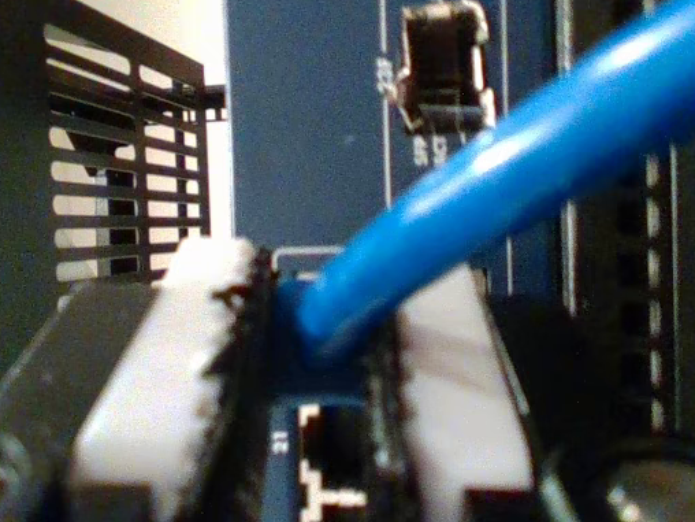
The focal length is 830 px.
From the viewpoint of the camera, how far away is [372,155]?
0.109 metres

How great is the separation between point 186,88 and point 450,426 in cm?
47.6

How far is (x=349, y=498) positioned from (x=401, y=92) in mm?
54

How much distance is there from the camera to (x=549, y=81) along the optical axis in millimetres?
106

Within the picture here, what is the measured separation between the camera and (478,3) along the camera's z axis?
0.349ft

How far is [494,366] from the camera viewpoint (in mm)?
78

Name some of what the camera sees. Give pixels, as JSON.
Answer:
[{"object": "blue cable", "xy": [538, 166]}]

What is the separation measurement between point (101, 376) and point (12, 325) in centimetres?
26.5

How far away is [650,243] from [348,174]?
1.52 inches

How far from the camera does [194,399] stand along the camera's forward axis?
72 millimetres

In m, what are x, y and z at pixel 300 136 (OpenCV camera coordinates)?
(-0.006, -0.017, 0.111)

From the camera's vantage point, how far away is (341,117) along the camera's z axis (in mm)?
110

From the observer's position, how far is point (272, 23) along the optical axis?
111 mm

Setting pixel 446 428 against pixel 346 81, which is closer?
pixel 446 428

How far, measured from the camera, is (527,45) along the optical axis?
4.16 inches

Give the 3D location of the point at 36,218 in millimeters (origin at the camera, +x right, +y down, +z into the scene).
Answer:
(-125, -17, 335)

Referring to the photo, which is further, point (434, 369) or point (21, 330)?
point (21, 330)

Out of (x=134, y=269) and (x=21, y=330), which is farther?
(x=134, y=269)
